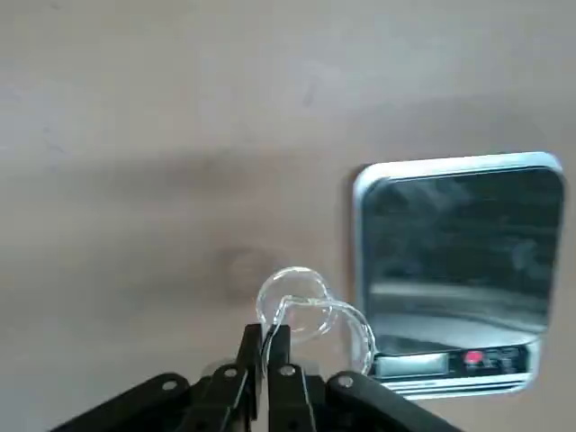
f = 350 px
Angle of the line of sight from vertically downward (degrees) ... 15
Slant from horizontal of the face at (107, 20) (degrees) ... 0
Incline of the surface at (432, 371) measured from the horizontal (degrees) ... 5
